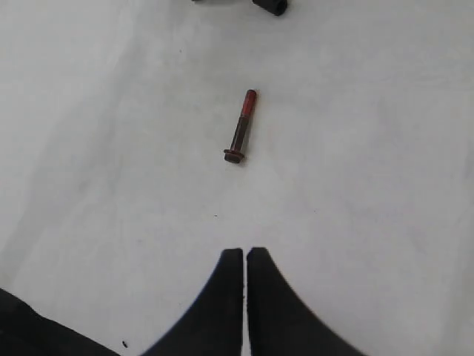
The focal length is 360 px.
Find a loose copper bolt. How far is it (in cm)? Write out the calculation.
Position in the image: (241, 125)
Edge pixels: (232, 162), (247, 91)
Size in pixels = √((247 − 232)² + (162 − 91)²) = 73 px
Actual size ≈ 7.0 cm
Depth = focal length × actual size / size in pixels = 360 × 7.0 / 73 = 34.5 cm
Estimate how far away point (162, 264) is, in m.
0.37
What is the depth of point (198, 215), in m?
0.36
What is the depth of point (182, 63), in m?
0.41
